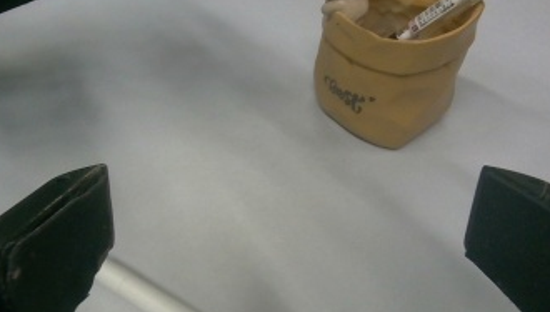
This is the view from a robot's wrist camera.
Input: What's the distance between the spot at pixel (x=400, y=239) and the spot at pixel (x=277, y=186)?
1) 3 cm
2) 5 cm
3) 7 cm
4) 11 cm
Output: 3) 7 cm
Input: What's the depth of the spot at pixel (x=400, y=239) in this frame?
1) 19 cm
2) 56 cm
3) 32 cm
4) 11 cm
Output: 1) 19 cm
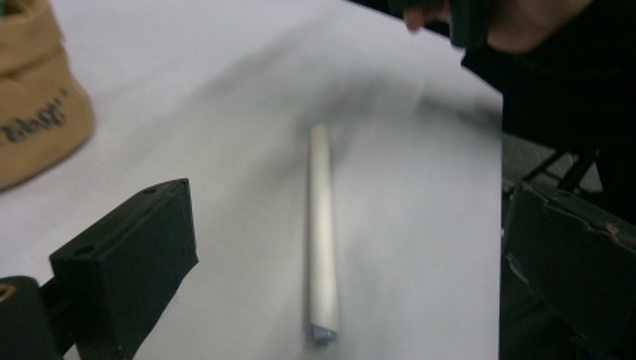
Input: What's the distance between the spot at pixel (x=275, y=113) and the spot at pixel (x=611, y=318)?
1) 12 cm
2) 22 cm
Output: 2) 22 cm
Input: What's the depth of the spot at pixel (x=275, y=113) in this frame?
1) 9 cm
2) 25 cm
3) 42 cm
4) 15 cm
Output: 2) 25 cm
